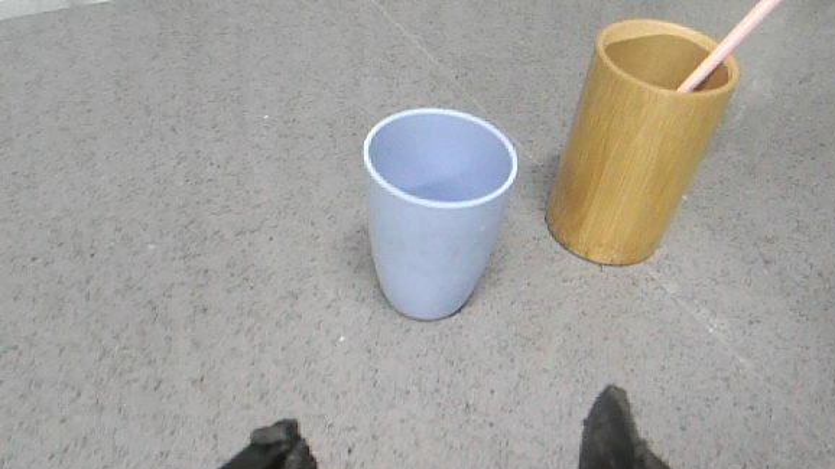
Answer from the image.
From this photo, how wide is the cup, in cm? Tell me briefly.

Roughly 6.9 cm.

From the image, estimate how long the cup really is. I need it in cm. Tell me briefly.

Somewhere around 12.0 cm.

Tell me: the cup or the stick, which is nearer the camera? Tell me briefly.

the cup

